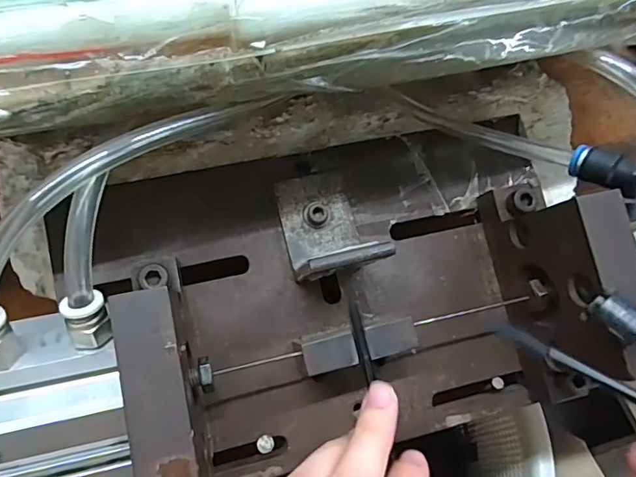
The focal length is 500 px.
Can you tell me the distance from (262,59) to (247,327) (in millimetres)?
121

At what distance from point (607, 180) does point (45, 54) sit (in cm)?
21.1

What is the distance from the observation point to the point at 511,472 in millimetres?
459

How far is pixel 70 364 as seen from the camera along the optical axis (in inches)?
6.58

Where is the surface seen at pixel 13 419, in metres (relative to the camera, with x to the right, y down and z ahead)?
(-0.097, 0.058, 0.156)

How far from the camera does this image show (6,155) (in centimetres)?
24.1

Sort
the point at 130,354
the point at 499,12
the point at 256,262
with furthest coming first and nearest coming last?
the point at 256,262 → the point at 499,12 → the point at 130,354

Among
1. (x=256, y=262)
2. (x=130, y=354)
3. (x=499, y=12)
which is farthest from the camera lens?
(x=256, y=262)

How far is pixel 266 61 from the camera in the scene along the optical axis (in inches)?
6.80

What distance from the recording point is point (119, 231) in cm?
23.1

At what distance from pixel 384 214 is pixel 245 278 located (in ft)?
0.253

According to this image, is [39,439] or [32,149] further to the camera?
[32,149]

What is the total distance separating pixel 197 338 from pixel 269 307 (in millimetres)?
36

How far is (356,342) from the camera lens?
21.1 centimetres

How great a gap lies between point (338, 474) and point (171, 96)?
14.0 centimetres

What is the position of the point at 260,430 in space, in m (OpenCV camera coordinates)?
(-0.026, 0.088, 0.230)

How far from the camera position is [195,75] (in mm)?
167

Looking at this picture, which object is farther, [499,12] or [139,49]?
[499,12]

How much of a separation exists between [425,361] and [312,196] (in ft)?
0.319

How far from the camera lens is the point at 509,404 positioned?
9.83 inches

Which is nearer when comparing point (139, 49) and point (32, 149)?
point (139, 49)

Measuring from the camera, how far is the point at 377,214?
0.836ft

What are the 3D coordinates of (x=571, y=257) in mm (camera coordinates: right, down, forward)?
(101, 8, 205)
